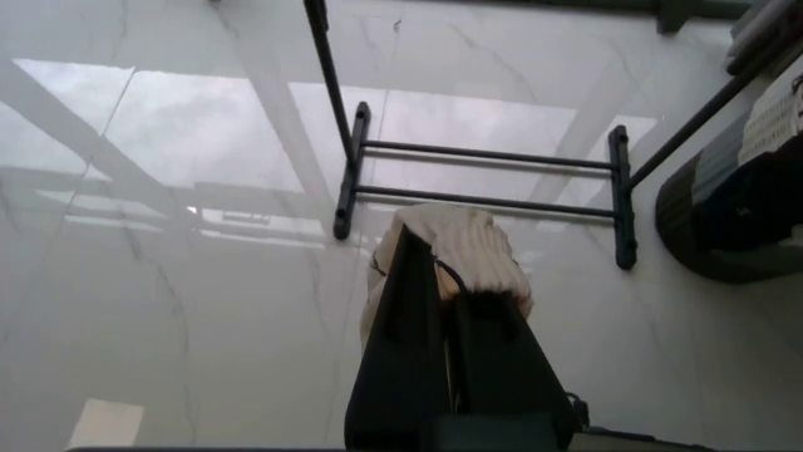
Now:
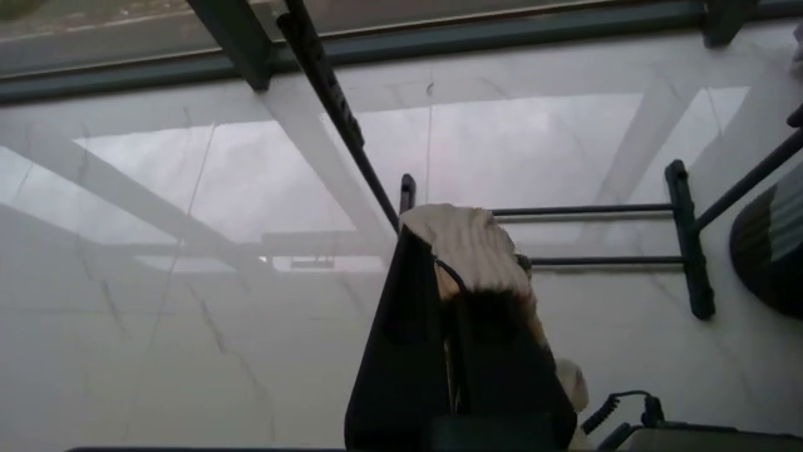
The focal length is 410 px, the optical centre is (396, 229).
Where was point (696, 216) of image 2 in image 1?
[631, 176]
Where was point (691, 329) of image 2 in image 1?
[614, 278]
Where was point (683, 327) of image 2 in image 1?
[606, 276]
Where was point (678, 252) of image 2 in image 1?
[610, 207]
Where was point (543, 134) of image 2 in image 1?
[503, 86]
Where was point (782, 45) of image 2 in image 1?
[719, 42]
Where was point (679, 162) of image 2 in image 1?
[622, 127]
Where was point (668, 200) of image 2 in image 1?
[608, 160]
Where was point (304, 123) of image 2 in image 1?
[260, 38]
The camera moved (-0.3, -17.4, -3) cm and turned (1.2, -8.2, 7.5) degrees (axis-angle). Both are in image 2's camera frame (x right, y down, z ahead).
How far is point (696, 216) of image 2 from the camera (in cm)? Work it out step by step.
In image 1: (631, 176)
Lens distortion: small
With the camera's turn undone = (631, 176) rotated by (-1.2, 8.2, -7.5) degrees = (706, 143)
Parallax in y = 143 - 216 = -73 px
Pixels from centre = 143 - 229 = -86 px
Depth = (focal length * move down - pixels from centre * move ahead) / parallax = (410 * (-17.4) - (-86) * (-3)) / (-73) = (-7134 - 258) / (-73) = -7392 / (-73) = 101.3 cm
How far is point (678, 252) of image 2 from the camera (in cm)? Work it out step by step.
In image 1: (610, 207)
Lens distortion: small
With the camera's turn undone = (610, 207) rotated by (-1.2, 8.2, -7.5) degrees = (686, 180)
Parallax in y = 180 - 252 = -72 px
Pixels from centre = 180 - 229 = -49 px
Depth = (focal length * move down - pixels from centre * move ahead) / parallax = (410 * (-17.4) - (-49) * (-3)) / (-72) = (-7134 - 147) / (-72) = -7281 / (-72) = 101.1 cm
